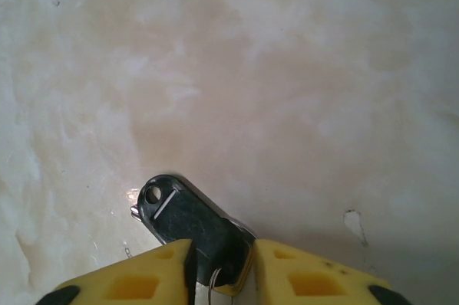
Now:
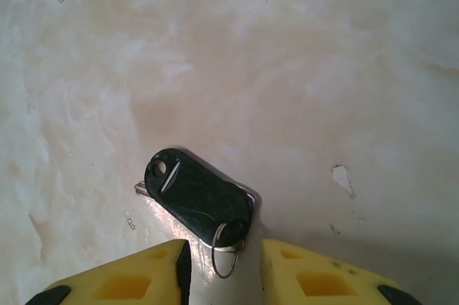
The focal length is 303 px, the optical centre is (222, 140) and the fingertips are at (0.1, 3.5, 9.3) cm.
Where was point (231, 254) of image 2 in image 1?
[228, 297]
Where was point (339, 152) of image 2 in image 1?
[352, 196]
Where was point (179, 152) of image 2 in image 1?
[176, 179]
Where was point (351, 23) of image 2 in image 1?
[369, 62]
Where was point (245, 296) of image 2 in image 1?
out of view
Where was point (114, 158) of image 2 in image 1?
[112, 182]
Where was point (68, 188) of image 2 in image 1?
[60, 210]
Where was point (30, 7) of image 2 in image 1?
[21, 7]
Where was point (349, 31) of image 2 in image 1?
[367, 71]
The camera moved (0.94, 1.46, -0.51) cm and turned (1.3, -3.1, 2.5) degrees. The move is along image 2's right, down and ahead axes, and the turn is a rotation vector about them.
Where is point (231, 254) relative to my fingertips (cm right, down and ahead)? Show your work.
Match in image 1: (228, 297)
Lens distortion: small
With the camera's turn undone = (228, 297) rotated by (-1.3, 3.1, -2.5) degrees = (252, 306)
Disparity in y = 306 - 254 = 52 px
Pixels from centre = 306 - 140 = 166 px
Depth = (focal length · move down - pixels from centre · move ahead) / disparity = (303 · 1.46 - 166 · (-0.51)) / 52 = (442.38 - (-84.66)) / 52 = 527.04 / 52 = 10.1 cm
Right of the camera = (x - centre x) · depth / focal length = (231 - 222) · 10.1 / 303 = 0.3 cm
Down from the camera = (y - centre y) · depth / focal length = (254 - 140) · 10.1 / 303 = 3.8 cm
From the fingertips = (right, down, depth) - fingertips = (0.3, 3.8, 10.1) - (0.1, 3.5, 9.3) = (0.2, 0.3, 0.8) cm
Would the fingertips close on that exact spot? maybe
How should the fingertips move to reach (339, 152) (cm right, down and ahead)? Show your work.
Match in image 1: (352, 196)
Lens distortion: small
With the camera's turn undone = (352, 196) rotated by (-1.3, 3.1, -2.5) degrees = (375, 198)
Disparity in y = 198 - 152 = 46 px
Pixels from centre = 198 - 140 = 58 px
Depth = (focal length · move down - pixels from centre · move ahead) / disparity = (303 · 1.46 - 58 · (-0.51)) / 46 = (442.38 - (-29.58)) / 46 = 471.96 / 46 = 10.3 cm
Right of the camera = (x - centre x) · depth / focal length = (339 - 222) · 10.3 / 303 = 4.0 cm
Down from the camera = (y - centre y) · depth / focal length = (152 - 140) · 10.3 / 303 = 0.4 cm
From the fingertips = (right, down, depth) - fingertips = (4.0, 0.4, 10.3) - (0.1, 3.5, 9.3) = (3.9, -3.1, 1.0) cm
Would the fingertips close on that exact spot? no
